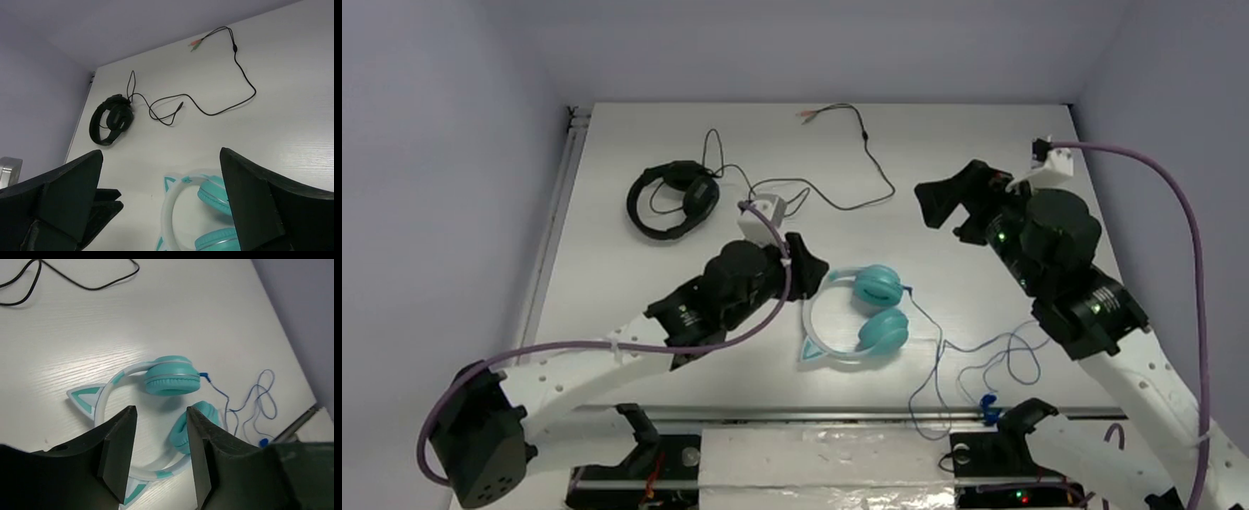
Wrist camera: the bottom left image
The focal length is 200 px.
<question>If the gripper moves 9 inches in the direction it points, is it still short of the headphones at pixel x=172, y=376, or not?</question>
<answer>no</answer>
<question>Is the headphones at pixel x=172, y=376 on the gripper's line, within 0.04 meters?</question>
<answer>no</answer>
